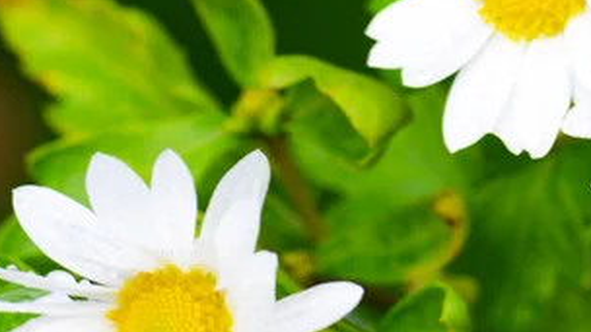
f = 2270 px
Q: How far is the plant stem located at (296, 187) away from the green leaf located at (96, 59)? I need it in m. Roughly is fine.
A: 0.04
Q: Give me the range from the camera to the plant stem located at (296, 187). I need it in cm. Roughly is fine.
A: 26
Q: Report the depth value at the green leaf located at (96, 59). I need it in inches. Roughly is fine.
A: 11
